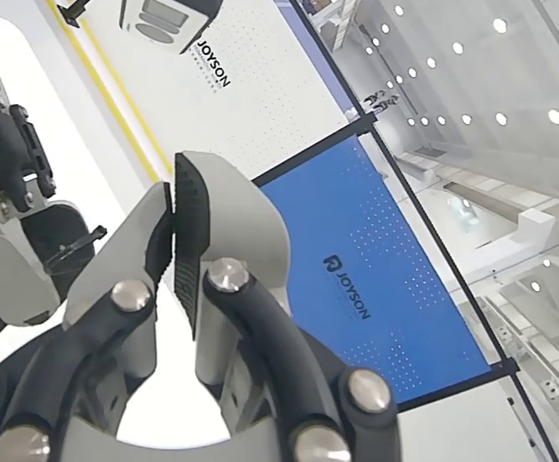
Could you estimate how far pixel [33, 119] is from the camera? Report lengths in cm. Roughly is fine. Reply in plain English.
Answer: The range from the camera to pixel [33, 119] is 49 centimeters.
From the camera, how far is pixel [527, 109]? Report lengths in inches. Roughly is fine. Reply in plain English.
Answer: Pixel [527, 109] has a depth from the camera of 177 inches.
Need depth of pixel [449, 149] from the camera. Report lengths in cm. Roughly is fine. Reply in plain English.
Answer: Pixel [449, 149] lies at roughly 596 centimeters from the camera.
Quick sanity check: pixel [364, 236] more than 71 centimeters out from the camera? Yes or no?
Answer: yes
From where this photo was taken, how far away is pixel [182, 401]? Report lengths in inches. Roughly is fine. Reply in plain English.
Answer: Pixel [182, 401] lies at roughly 22 inches from the camera.
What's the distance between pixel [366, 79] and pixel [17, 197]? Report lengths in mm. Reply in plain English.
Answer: As the crow flies, pixel [366, 79] to pixel [17, 197] is 5755 millimeters.
